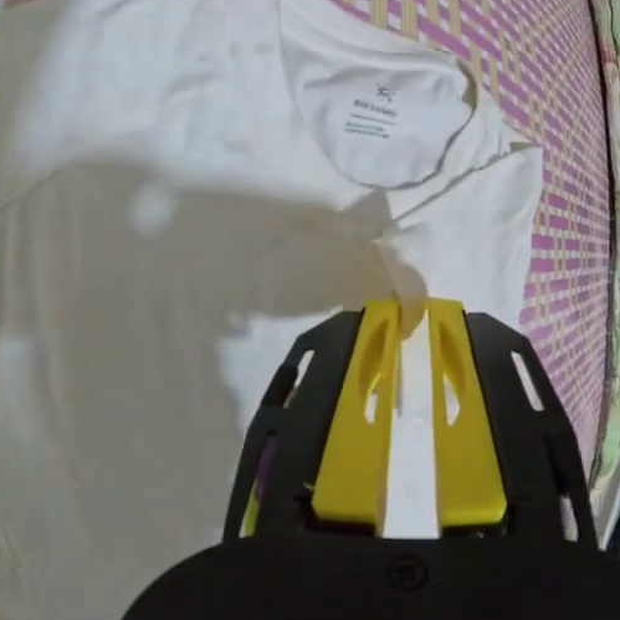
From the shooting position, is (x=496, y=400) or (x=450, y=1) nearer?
(x=496, y=400)

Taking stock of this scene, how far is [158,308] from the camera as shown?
130 mm

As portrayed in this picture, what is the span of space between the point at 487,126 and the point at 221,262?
20.9 cm

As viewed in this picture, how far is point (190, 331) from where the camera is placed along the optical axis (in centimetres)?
13.8

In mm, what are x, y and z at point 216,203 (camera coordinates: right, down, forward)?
(-39, -41, 137)

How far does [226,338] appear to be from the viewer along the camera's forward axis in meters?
0.146

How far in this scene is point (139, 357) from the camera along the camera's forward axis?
0.128 metres

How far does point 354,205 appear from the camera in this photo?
0.556 ft

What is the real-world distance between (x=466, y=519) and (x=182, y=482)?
122 mm

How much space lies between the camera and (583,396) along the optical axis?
0.425 metres

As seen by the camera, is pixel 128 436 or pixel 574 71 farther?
pixel 574 71

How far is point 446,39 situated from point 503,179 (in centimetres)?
11.7

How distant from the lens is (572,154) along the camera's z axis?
0.332 metres

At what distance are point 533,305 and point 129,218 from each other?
333 mm

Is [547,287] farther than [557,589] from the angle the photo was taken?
Yes

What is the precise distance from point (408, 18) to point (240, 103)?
0.141 meters

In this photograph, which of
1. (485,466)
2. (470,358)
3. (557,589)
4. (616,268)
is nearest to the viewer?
(557,589)

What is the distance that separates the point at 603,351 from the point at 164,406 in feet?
2.282

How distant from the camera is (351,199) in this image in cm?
16.8

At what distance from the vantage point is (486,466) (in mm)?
62

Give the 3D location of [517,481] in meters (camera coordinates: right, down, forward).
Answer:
(0.039, 0.036, 0.057)

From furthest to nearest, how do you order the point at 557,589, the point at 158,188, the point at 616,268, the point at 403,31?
the point at 616,268
the point at 403,31
the point at 158,188
the point at 557,589

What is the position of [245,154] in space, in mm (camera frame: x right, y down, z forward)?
(-30, -63, 139)
